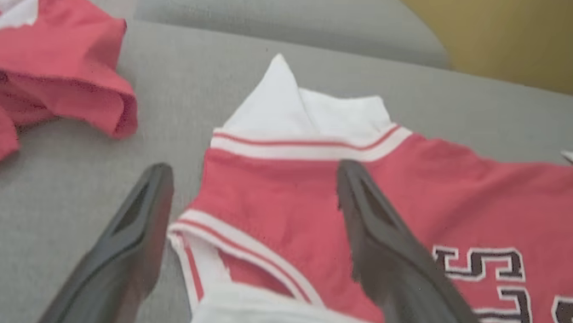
| point (191, 313) distance to camera (m) | 0.20 |
| deeper of point (483, 141) and point (259, 207) | point (483, 141) |
| more distant: point (340, 292) or point (252, 105) | point (252, 105) |
| point (191, 313)–point (252, 105) distance (m) | 0.16 |
| Euclidean point (138, 127)–point (259, 207) (m) | 0.10 |
| point (113, 108) camera depth (m) | 0.25 |
